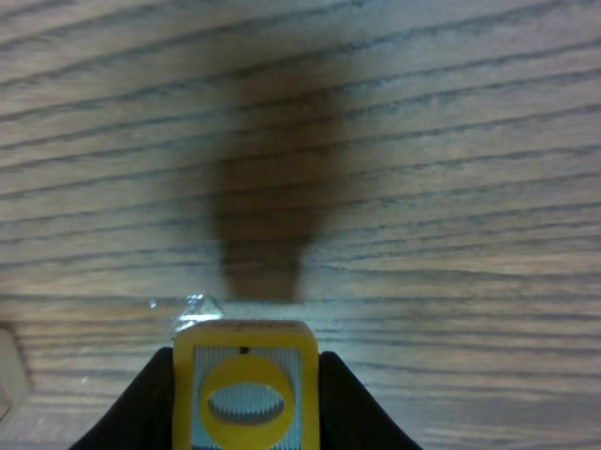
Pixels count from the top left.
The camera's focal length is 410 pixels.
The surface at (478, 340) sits 13.6 cm from the camera.
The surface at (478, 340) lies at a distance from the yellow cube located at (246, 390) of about 8.7 cm.
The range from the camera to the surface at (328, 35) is 10.2 cm.
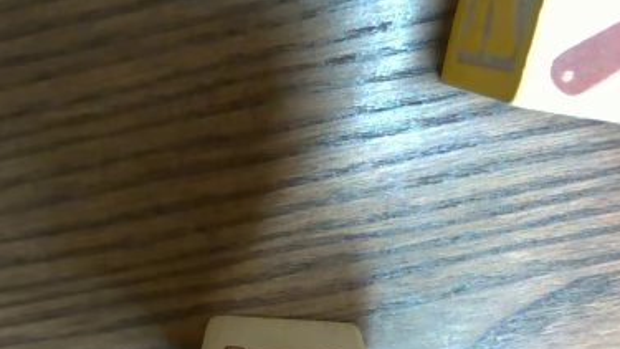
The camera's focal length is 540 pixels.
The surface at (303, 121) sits 9.3 cm from the camera.
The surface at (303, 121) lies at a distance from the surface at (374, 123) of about 1.2 cm.
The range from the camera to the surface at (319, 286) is 10.1 cm.
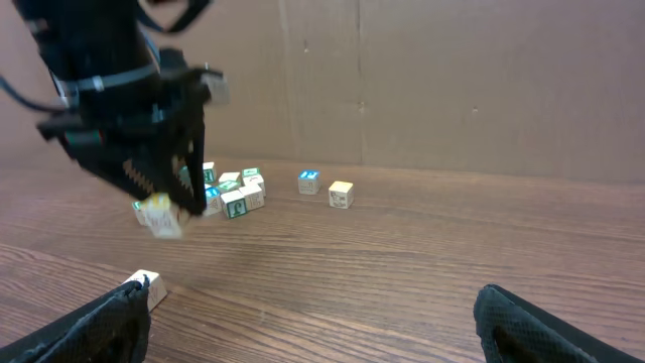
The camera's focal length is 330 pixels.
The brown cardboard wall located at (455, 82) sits 53.1 cm from the camera.
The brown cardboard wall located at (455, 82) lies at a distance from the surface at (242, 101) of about 41.6 cm.
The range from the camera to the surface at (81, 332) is 6.7 cm.
